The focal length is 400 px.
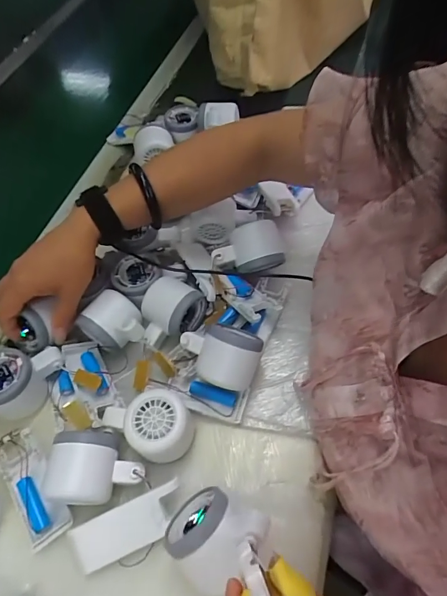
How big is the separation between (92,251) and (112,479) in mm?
214

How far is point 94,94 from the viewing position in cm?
220.1

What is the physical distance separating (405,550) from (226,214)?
1.258ft

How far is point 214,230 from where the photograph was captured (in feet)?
1.665

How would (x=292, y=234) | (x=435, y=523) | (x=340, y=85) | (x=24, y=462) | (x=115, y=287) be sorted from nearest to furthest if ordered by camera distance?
(x=435, y=523)
(x=340, y=85)
(x=24, y=462)
(x=115, y=287)
(x=292, y=234)

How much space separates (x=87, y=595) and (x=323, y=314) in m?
0.321

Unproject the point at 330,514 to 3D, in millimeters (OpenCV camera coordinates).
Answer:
(95, 192, 355)

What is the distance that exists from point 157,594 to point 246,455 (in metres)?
0.133

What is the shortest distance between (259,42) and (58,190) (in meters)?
1.297

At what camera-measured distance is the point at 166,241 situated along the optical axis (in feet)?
1.649

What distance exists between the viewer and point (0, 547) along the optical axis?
1.190ft

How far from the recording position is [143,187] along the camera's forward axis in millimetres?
398

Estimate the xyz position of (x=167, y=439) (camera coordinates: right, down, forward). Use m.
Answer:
(-0.048, 0.123, 0.347)

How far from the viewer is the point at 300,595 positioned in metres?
0.241

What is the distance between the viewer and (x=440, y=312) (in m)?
0.253

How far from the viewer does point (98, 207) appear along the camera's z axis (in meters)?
0.400

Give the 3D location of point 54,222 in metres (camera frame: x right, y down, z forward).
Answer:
(-0.241, -0.107, 0.568)

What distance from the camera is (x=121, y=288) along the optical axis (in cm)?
44.5

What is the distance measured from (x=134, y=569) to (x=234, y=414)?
15.6 centimetres

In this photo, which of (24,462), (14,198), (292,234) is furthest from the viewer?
(14,198)

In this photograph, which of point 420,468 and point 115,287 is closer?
point 420,468

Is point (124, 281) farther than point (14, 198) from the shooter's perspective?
No

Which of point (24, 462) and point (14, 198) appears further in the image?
point (14, 198)
